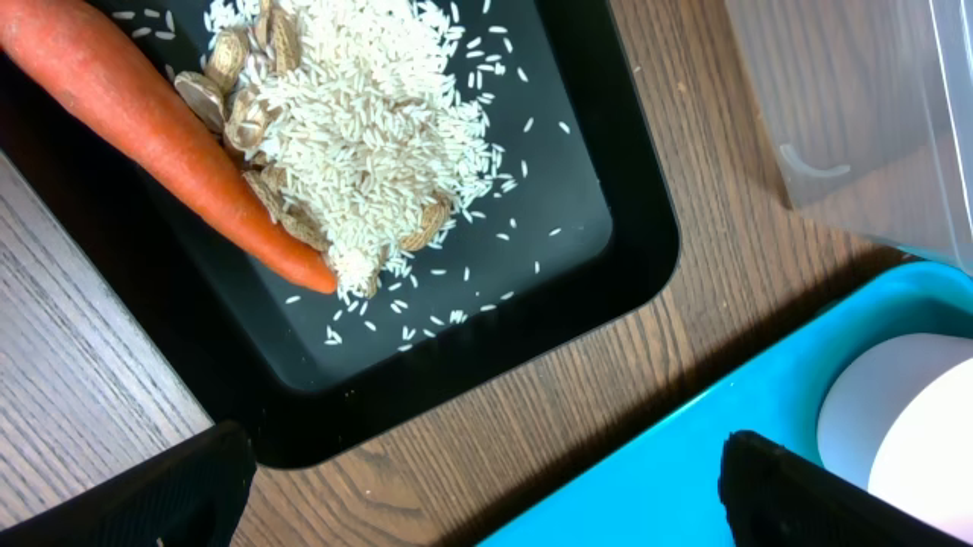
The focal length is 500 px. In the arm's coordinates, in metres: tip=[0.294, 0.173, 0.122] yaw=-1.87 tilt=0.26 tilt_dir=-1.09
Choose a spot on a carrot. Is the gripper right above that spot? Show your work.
Carrot: at (66, 44)
Spot straight below the gripper: (434, 274)
Gap right in the picture: about -0.110 m
Gap up in the picture: about 0.084 m
Picture right, in the arm's axes = (cos(yaw), sin(yaw)) = (cos(-1.87), sin(-1.87)) = (-0.295, -0.956)
Picture up, in the arm's axes = (-sin(yaw), cos(yaw)) = (0.956, -0.295)
Move = gap right * picture right + gap up * picture up = -0.110 * (-0.295, -0.956) + 0.084 * (0.956, -0.295) = (0.113, 0.080) m
New position = tip + move = (0.294, 0.173) + (0.113, 0.080) = (0.407, 0.253) m
Length of the move = sqrt(0.113^2 + 0.080^2) = 0.138 m
Lined up (within 0.02 m)? 0.138 >= 0.02, so no
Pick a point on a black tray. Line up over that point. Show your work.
Black tray: at (315, 395)
Spot straight below the gripper: (434, 274)
Gap right in the picture: about -0.054 m
Gap up in the picture: about -0.053 m
Picture right, in the arm's axes = (cos(yaw), sin(yaw)) = (cos(-1.87), sin(-1.87)) = (-0.295, -0.956)
Picture up, in the arm's axes = (-sin(yaw), cos(yaw)) = (0.956, -0.295)
Move = gap right * picture right + gap up * picture up = -0.054 * (-0.295, -0.956) + (-0.053) * (0.956, -0.295) = (-0.035, 0.067) m
New position = tip + move = (0.294, 0.173) + (-0.035, 0.067) = (0.259, 0.240) m
Length of the move = sqrt((-0.035)^2 + 0.067^2) = 0.076 m
Lined up before the move (within 0.02 m)? 0.076 >= 0.02, so no
